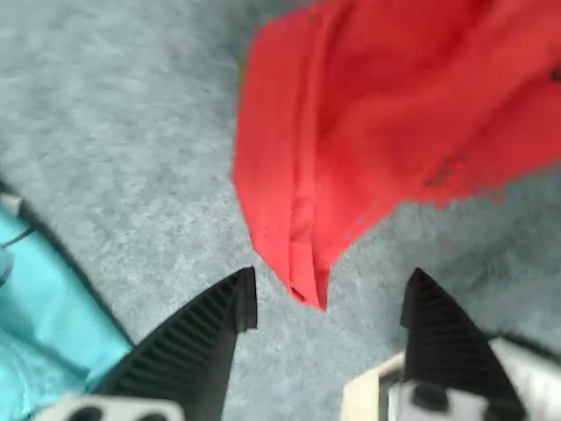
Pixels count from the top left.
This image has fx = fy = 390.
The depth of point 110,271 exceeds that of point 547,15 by 7 cm.
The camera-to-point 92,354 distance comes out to 21 cm.
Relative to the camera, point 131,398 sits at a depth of 8 cm.
